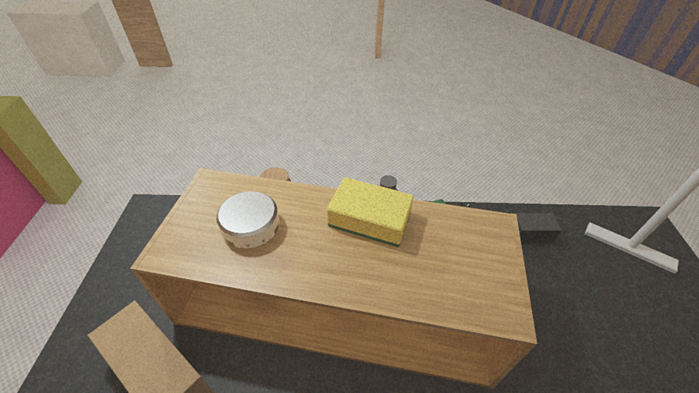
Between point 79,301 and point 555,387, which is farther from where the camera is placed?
point 79,301

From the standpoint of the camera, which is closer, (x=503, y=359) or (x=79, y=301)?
(x=503, y=359)

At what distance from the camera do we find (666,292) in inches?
26.39

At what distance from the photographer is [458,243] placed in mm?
526

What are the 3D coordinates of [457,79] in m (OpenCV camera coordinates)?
(0.765, -0.832, 2.595)

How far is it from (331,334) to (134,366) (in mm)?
280

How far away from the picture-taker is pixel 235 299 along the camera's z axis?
0.64m

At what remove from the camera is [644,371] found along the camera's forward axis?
0.57 m

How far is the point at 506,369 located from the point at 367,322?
0.22m

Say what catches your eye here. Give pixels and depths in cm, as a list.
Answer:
- can (248, 219): 50.6 cm
- sponge (370, 211): 51.2 cm
- block (537, 228): 71.5 cm

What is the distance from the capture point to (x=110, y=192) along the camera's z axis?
1794 millimetres

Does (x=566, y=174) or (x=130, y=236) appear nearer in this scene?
(x=130, y=236)

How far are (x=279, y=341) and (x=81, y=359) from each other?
30.9 centimetres

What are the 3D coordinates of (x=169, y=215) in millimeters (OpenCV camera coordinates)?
(-272, 29, 554)

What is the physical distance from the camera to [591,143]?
6.946 ft

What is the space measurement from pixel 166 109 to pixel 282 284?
7.203 feet

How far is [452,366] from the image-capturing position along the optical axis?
0.57 m

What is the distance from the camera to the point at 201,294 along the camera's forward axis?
0.65 m
